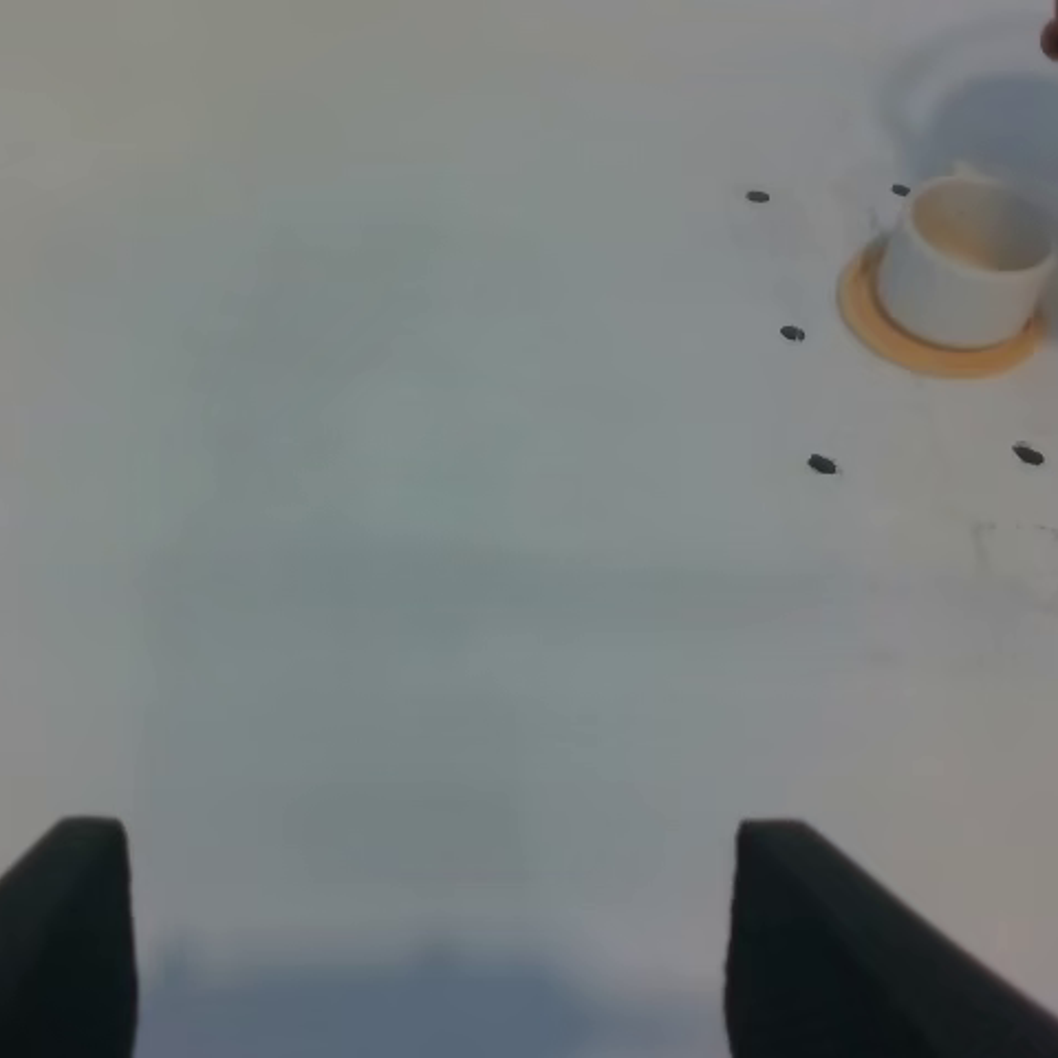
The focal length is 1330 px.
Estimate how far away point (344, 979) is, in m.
0.32
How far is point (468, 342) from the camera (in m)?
0.45
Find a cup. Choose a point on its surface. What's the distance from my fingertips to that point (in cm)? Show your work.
Where the fingertips would meet: pixel (447, 861), depth ≈ 12.4 cm
Cup: pixel (968, 258), depth ≈ 44.2 cm
Forward = object depth − fingertip depth = 44.2 − 12.4 = 31.8 cm
Right of the fingertips ≈ 17.9 cm
Down from the fingertips ≈ -12.1 cm
Total distance = √(forward² + right² + down²) = √(31.8² + 17.9² + (-12.1)²) = 38.4 cm
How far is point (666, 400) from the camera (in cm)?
42.8
